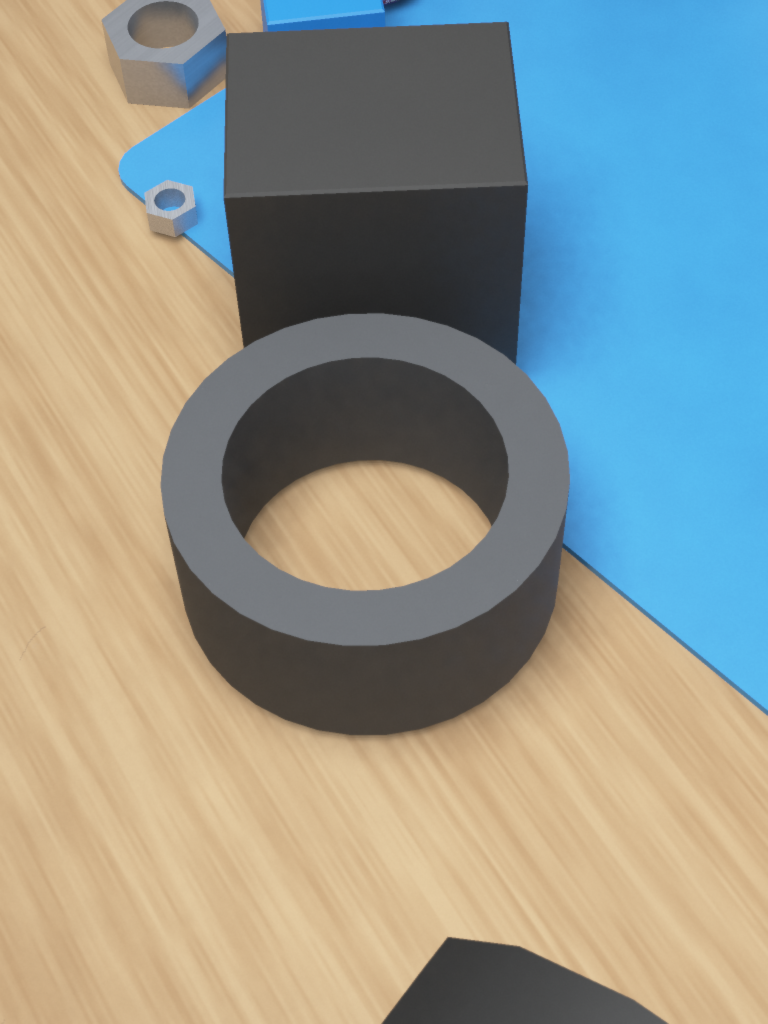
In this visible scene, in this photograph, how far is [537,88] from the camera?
60.9 cm

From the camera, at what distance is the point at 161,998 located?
0.429m

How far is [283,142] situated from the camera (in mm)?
472

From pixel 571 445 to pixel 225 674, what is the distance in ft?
0.418

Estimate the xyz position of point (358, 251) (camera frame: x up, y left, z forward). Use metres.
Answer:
(0.072, 0.007, 0.481)

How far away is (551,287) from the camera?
0.556m

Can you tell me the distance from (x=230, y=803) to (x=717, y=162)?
280 mm

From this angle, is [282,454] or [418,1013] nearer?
[418,1013]

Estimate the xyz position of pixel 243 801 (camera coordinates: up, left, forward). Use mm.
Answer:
(-77, 37, 459)

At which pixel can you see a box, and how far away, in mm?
[376, 177], 464 mm

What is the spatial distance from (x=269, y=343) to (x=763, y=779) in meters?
0.179

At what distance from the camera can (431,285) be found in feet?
1.620

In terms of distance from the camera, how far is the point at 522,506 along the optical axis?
450 mm

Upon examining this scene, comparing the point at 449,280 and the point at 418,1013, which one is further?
the point at 449,280

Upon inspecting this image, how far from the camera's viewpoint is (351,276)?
48.9 centimetres

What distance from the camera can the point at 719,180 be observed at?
0.582 m

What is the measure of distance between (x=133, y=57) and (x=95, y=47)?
1.60 inches

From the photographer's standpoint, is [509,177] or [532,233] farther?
[532,233]
